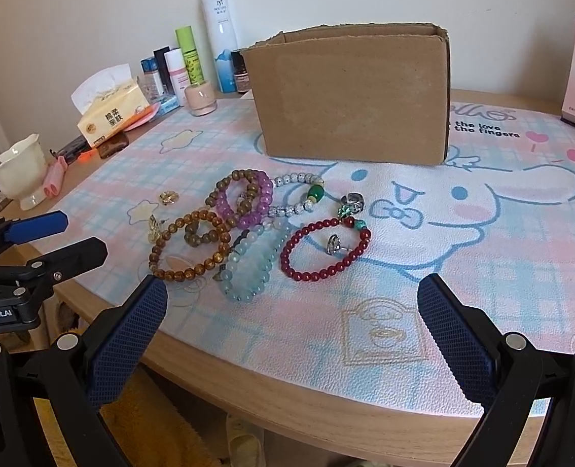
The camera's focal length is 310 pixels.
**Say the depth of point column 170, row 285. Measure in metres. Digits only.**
0.214

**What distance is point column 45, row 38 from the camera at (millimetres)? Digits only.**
703

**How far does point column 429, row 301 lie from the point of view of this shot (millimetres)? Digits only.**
102

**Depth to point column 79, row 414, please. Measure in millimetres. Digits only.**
48

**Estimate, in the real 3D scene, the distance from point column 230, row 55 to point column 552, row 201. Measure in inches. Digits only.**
21.7

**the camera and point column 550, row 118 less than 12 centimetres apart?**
No.

